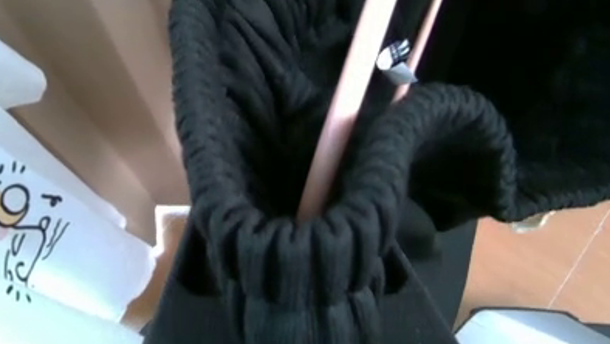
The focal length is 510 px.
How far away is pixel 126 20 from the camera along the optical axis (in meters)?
0.72

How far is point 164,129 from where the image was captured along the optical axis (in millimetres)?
954

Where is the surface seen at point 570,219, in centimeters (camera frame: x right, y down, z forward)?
(63.5, 11.4, 130.3)

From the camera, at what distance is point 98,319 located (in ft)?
2.04

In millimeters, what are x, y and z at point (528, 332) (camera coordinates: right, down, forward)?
(395, 287, 956)

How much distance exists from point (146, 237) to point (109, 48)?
0.56 m

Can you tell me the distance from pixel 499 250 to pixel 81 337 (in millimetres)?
1025

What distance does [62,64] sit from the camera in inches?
28.78

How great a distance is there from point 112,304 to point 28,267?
0.24 meters

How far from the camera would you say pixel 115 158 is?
980 millimetres

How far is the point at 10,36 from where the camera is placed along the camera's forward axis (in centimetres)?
64.4

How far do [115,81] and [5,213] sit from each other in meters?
0.33

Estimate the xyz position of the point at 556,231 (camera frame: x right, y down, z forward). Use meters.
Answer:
(0.600, 0.144, 1.297)

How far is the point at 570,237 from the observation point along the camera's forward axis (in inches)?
50.86

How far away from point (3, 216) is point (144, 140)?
0.45m

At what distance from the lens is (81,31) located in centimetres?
68.2

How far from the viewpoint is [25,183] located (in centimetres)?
53.7
